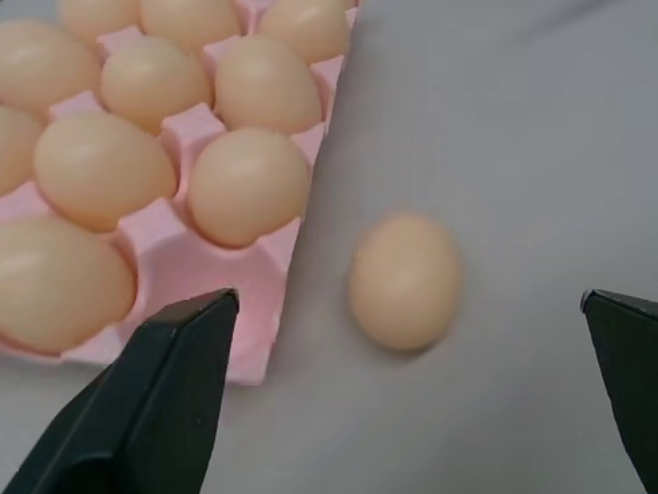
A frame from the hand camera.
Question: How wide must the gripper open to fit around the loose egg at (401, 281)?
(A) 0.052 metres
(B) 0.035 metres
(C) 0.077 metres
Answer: (B)

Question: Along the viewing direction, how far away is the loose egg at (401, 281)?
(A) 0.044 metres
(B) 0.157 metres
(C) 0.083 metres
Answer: (B)

